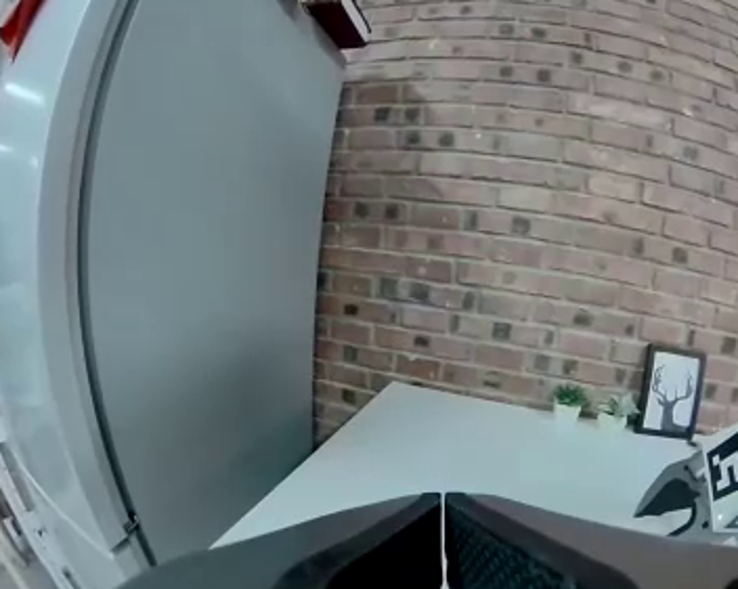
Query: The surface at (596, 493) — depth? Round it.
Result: 33 centimetres
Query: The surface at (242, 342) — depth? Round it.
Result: 54 centimetres
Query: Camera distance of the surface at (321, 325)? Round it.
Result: 83 centimetres
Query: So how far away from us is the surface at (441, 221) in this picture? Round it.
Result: 69 centimetres
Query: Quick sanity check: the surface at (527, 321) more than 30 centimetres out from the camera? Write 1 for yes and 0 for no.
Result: 1
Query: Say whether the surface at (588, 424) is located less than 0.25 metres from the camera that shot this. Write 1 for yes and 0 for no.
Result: 0
